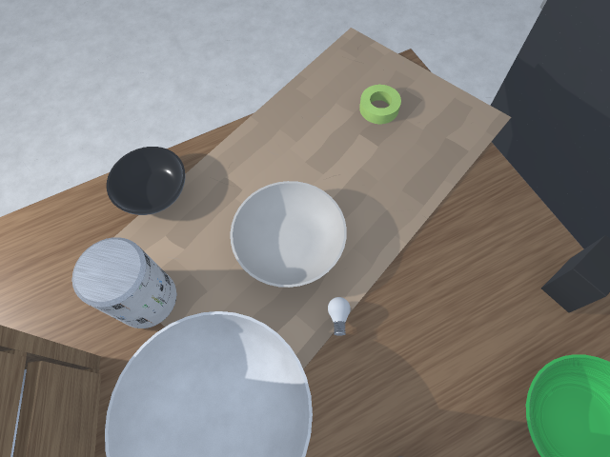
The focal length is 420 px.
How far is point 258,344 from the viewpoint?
464 mm

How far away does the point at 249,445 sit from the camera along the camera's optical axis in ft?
1.463

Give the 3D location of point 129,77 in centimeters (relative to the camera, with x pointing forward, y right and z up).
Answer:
(160.4, -66.9, 57.5)

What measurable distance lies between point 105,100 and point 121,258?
4.458 feet

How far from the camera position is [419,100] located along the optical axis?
25.22 inches

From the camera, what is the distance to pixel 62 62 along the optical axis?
1.648 m

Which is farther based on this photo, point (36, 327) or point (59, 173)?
point (59, 173)

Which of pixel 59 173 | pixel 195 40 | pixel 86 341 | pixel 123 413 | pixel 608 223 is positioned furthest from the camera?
pixel 195 40

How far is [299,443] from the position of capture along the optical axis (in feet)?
1.340

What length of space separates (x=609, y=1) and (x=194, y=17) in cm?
150.1

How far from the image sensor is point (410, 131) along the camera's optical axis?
0.616m

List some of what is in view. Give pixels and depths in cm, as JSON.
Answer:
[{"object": "bulb", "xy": [338, 314], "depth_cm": 48.3}, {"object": "bowl", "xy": [211, 393], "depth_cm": 46.9}, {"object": "can", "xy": [124, 283], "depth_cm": 41.5}]

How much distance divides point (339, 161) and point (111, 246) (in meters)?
0.319

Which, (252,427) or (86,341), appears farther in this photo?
(86,341)

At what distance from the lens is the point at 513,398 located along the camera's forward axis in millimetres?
464

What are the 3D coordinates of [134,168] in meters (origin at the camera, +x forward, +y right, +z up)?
(0.587, -0.237, 0.084)

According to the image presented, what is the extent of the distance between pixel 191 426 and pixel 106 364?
12.7cm

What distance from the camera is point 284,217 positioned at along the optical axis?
1.833ft
